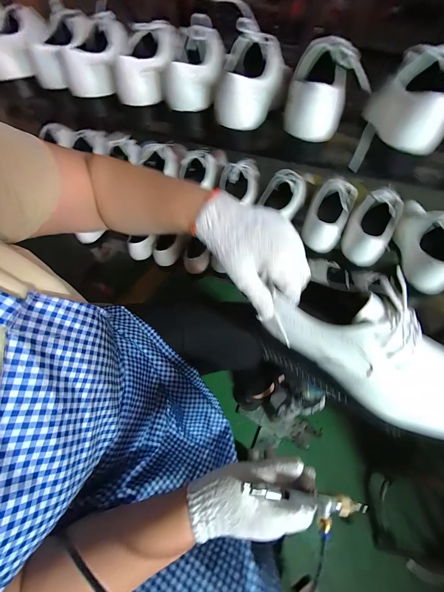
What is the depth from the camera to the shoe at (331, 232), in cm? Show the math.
Edges: (342, 178), (312, 250)
Physical size across the view ≈ 17.8 cm
Size in the image = √((342 − 312)² + (250 − 178)²) = 78 px
Focal length ≈ 230 px
Depth = focal length × physical size / size in the image = 230 × 17.8 / 78 = 52.5 cm
